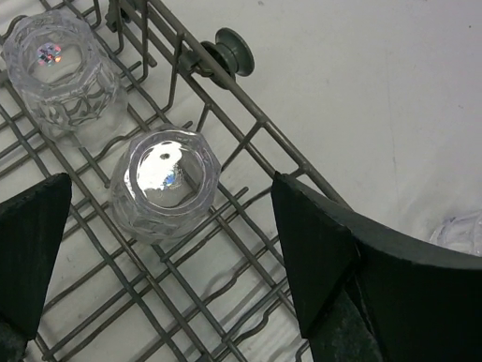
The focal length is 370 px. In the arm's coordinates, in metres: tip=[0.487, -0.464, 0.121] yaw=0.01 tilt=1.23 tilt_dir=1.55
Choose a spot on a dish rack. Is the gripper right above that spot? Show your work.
Dish rack: at (179, 339)
Spot straight below the gripper: (166, 210)
Offset right in the picture: about 0.011 m
Offset up in the picture: about -0.062 m
Picture right, in the arm's axes = (cos(yaw), sin(yaw)) = (cos(0.01), sin(0.01)) = (1.000, 0.010)
Picture up, in the arm's axes = (-sin(yaw), cos(yaw)) = (-0.010, 1.000)
Move = offset right * picture right + offset up * picture up = 0.011 * (1.000, 0.010) + (-0.062) * (-0.010, 1.000) = (0.012, -0.062) m
Target = tip + move = (0.487, -0.464) + (0.012, -0.062) = (0.499, -0.526) m
Length of the move = sqrt(0.012^2 + (-0.062)^2) = 0.063 m
Lined up (within 0.02 m)? 0.063 >= 0.02, so no
